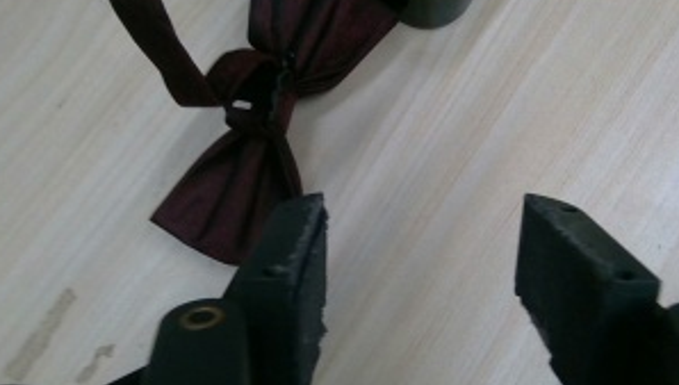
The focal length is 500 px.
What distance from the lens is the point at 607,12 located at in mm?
196

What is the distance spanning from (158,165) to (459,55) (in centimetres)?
13.0

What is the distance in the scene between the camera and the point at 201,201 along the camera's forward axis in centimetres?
18.9

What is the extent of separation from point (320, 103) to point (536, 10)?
98mm

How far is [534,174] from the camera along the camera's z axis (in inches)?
7.36

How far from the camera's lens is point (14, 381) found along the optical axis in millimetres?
196

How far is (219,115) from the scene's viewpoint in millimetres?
208

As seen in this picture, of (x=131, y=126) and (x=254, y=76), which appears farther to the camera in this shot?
(x=131, y=126)

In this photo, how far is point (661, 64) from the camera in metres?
0.189

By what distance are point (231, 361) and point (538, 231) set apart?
60mm

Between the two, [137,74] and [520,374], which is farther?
[137,74]

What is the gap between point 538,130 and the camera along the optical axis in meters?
0.190

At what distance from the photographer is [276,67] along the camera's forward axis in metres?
0.170

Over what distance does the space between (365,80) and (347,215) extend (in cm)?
5.6

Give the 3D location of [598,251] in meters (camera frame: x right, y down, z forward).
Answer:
(0.040, 0.009, 0.074)

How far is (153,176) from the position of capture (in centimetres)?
20.6

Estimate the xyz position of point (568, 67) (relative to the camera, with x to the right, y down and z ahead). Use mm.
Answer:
(93, -51, 194)

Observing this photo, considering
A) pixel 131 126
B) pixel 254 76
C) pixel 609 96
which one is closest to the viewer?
pixel 254 76

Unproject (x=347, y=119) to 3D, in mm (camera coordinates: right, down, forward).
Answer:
(4, -29, 201)

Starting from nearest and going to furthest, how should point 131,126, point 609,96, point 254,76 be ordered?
point 254,76
point 609,96
point 131,126

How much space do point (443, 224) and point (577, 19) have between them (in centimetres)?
10.2

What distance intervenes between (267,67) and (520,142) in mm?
100

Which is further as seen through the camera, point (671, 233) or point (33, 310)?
point (33, 310)
